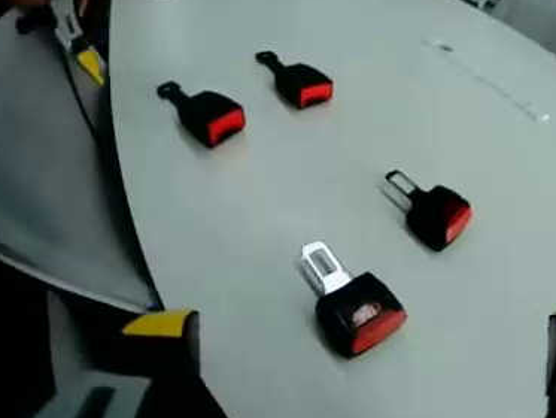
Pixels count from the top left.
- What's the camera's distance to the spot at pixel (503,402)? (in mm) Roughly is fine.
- 158 millimetres
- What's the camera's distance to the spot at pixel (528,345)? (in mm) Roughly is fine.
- 180 millimetres
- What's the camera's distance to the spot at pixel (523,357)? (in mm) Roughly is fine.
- 175 millimetres
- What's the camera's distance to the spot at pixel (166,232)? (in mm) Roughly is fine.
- 256 millimetres
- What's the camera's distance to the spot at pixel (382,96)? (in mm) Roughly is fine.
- 380 millimetres
